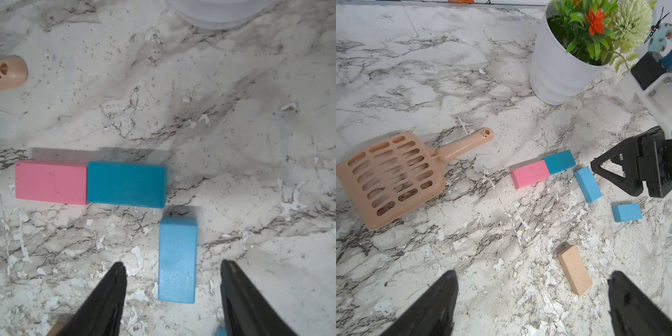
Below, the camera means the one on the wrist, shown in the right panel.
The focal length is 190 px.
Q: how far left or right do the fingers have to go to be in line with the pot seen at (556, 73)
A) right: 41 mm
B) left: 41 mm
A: A) right: 41 mm
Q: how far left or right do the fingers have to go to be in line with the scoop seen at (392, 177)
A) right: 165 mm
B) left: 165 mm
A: B) left: 165 mm
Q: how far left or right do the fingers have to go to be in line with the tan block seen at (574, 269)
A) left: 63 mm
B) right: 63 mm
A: B) right: 63 mm
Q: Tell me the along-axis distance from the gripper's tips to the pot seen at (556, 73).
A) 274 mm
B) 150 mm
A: A) 274 mm
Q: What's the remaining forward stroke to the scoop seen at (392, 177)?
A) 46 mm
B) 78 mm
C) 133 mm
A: C) 133 mm
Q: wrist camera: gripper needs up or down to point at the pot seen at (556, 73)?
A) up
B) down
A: A) up
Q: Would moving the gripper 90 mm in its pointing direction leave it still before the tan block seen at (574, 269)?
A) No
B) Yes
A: B) Yes
